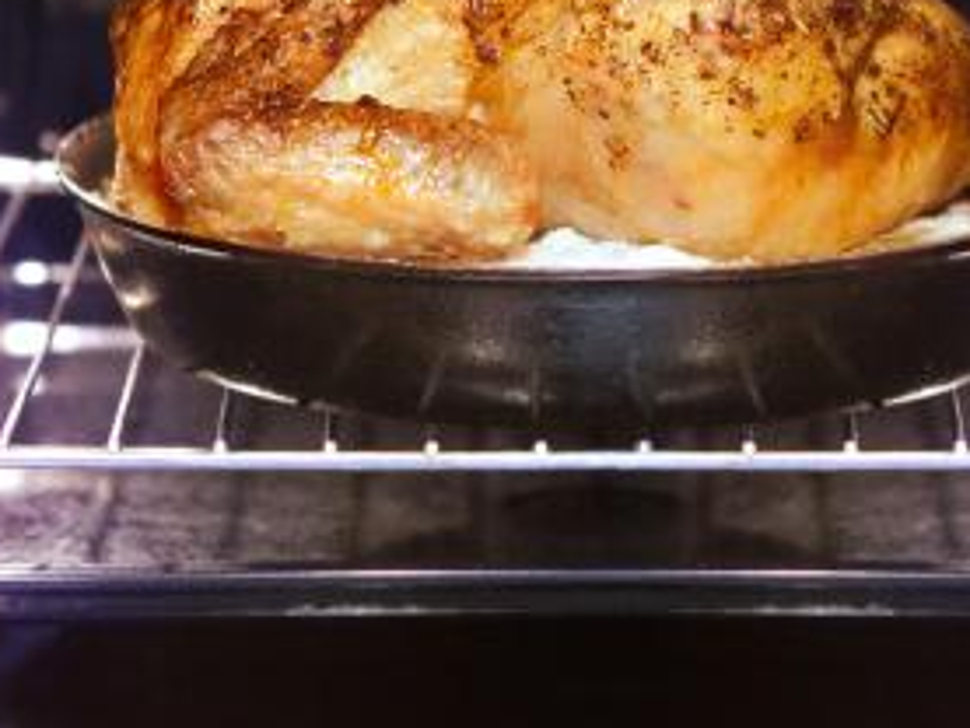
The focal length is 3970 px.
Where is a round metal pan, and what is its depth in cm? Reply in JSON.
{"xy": [593, 320], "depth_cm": 103.4}
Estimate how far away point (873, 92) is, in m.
1.099
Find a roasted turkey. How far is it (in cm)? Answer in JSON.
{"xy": [562, 40], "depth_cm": 108.1}
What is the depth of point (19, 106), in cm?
123.1
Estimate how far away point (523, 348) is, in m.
1.039
